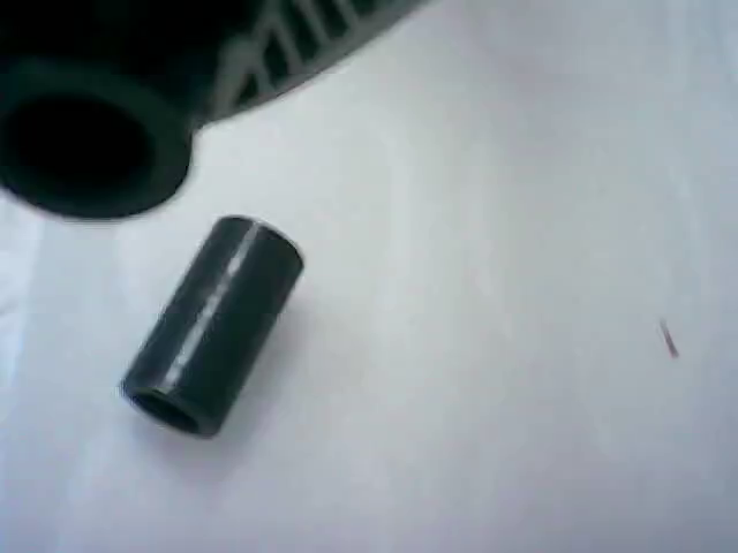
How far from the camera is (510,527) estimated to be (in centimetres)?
9.4

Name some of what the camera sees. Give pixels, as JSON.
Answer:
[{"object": "black sleeve", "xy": [213, 325]}]

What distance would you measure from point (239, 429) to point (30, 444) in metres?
0.033

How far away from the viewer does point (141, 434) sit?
88mm

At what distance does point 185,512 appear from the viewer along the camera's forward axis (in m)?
0.085

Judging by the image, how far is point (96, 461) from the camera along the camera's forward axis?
0.085 meters

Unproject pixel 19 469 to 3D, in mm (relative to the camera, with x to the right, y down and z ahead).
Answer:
(-57, 31, 82)

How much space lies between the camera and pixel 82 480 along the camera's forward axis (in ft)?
0.274

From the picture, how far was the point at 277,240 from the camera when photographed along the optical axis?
86 mm

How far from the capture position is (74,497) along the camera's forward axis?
0.082m

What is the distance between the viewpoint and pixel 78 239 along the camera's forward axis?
0.322 ft

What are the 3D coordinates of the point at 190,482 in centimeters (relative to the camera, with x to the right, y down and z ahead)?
(-3.1, 3.4, 8.7)
